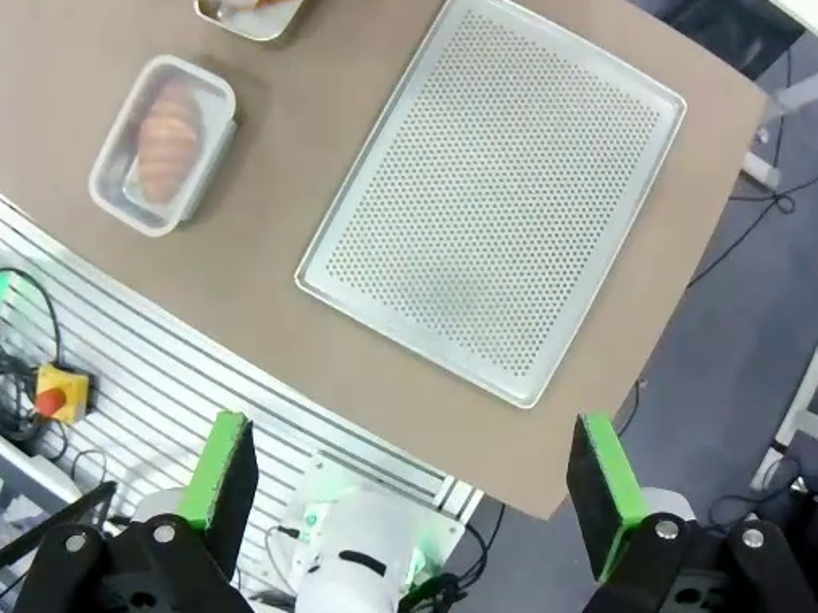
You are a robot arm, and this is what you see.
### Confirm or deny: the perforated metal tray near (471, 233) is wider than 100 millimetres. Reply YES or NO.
YES

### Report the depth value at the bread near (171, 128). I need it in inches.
Looks like 24.7 inches.

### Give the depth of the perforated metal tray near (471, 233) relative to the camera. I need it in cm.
Somewhere near 64.6 centimetres.

